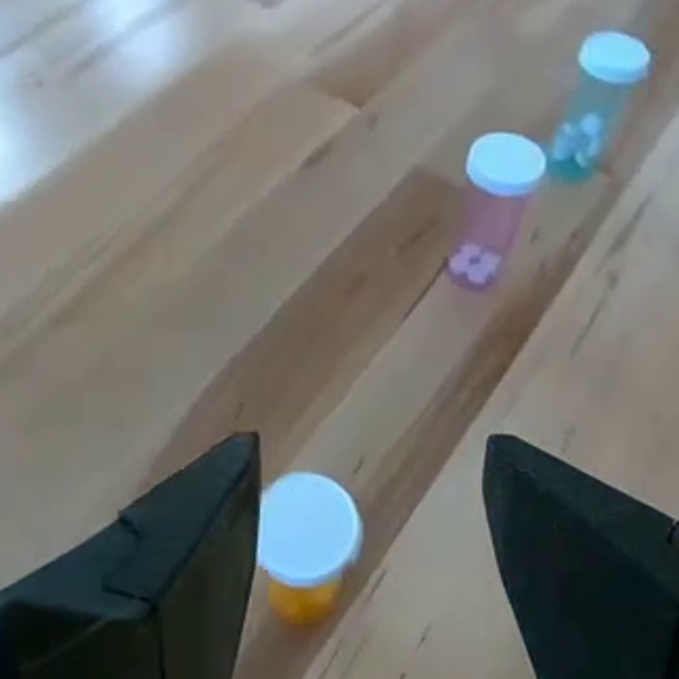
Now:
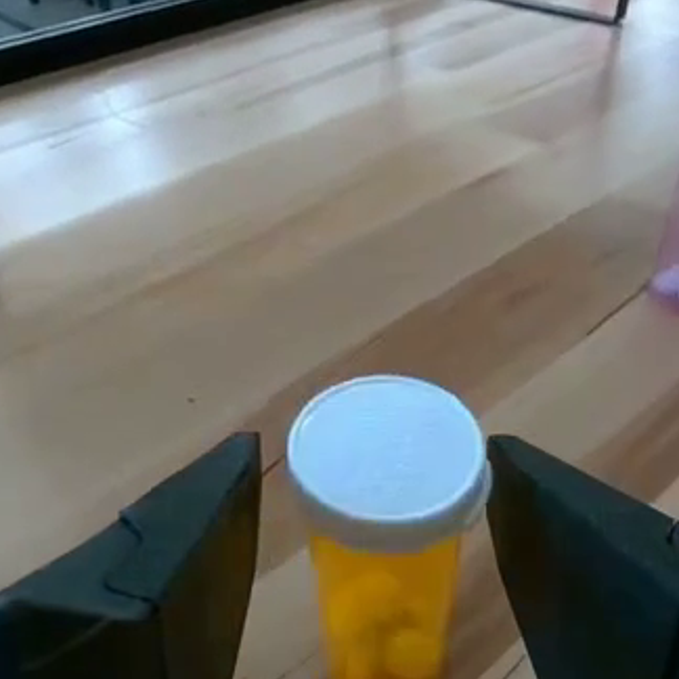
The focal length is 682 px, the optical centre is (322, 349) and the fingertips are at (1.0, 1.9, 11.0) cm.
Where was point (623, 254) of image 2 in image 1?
[427, 234]
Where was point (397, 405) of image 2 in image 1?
[297, 496]
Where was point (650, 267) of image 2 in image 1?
[447, 249]
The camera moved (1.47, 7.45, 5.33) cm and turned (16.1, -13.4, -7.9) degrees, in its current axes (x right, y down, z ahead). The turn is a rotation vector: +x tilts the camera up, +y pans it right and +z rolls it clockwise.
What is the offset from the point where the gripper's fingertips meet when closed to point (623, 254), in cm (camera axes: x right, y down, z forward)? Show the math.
Match in image 1: (427, 234)
Lens distortion: small
Without the rotation = (427, 234) rotated by (-16.1, 13.4, 7.9) degrees = (602, 454)
Shift in y = 454 - 254 = 200 px
Pixels from centre = 454 - 349 = 105 px
Depth = (focal length · move down - pixels from centre · move ahead) / shift = (682 · 7.45 - 105 · 5.33) / 200 = (5080.9 - 559.65) / 200 = 4521.25 / 200 = 22.6 cm
Right of the camera = (x - centre x) · depth / focal length = (623 - 322) · 22.6 / 682 = 10.0 cm
Down from the camera = (y - centre y) · depth / focal length = (254 - 349) · 22.6 / 682 = -3.1 cm
From the fingertips = (right, down, depth) - fingertips = (10.0, -3.1, 22.6) - (1.0, 1.9, 11.0) = (9.0, -5.0, 11.6) cm
Is that point where the fingertips would close? no
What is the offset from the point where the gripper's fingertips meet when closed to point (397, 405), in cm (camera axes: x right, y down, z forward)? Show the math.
Match in image 1: (297, 496)
Lens distortion: small
Without the rotation = (297, 496) rotated by (-16.1, 13.4, 7.9) degrees = (428, 726)
Shift in y = 726 - 405 = 321 px
Pixels from centre = 726 - 349 = 377 px
Depth = (focal length · move down - pixels from centre · move ahead) / shift = (682 · 7.45 - 377 · 5.33) / 321 = (5080.9 - 2009.41) / 321 = 3071.49 / 321 = 9.6 cm
Right of the camera = (x - centre x) · depth / focal length = (397 - 322) · 9.6 / 682 = 1.1 cm
Down from the camera = (y - centre y) · depth / focal length = (405 - 349) · 9.6 / 682 = 0.8 cm
From the fingertips = (right, down, depth) - fingertips = (1.1, 0.8, 9.6) - (1.0, 1.9, 11.0) = (0.1, -1.1, -1.4) cm
Is that point where the fingertips would close? maybe
